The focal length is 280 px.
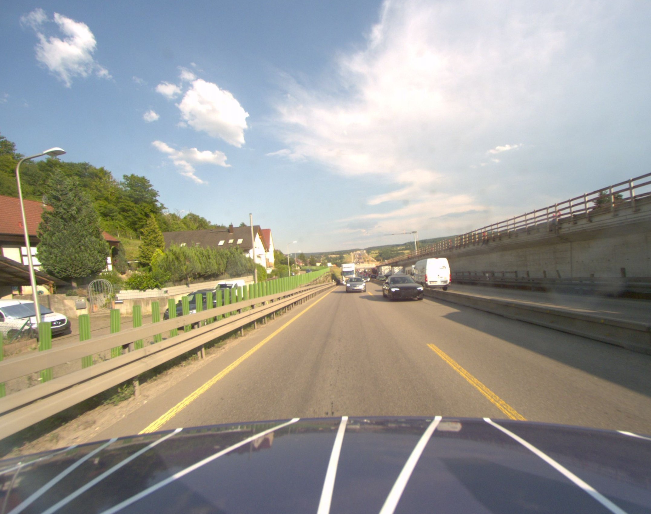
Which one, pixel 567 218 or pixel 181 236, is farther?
pixel 181 236

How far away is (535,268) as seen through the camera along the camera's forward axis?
22.6 metres

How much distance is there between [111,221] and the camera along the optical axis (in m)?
61.2

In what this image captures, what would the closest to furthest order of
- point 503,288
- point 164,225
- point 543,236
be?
point 543,236 → point 503,288 → point 164,225

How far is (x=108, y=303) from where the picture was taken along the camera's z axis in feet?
73.2

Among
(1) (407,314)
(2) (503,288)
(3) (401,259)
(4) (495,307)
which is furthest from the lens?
(3) (401,259)

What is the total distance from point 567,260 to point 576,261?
30.4 inches

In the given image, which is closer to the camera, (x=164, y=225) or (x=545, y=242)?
(x=545, y=242)

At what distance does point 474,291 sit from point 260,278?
86.2 feet

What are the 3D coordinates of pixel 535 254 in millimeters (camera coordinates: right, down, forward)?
(18227, -159, 22578)

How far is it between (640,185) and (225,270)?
30954mm

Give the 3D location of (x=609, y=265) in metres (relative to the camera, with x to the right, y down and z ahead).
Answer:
(17.74, 0.56, 15.86)

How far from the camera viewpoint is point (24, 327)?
12.4 m

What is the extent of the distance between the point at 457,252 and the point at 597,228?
845 inches

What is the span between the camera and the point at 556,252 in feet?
66.4

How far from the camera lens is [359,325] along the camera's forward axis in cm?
876

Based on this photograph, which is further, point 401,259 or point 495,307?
point 401,259

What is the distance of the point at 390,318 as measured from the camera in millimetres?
10045

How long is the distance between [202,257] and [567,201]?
27.4 meters

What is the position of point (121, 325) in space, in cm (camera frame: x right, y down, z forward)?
(-1130, 392, 1606)

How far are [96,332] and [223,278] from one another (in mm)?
15145

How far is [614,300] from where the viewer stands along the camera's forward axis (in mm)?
11832

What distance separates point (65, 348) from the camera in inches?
460
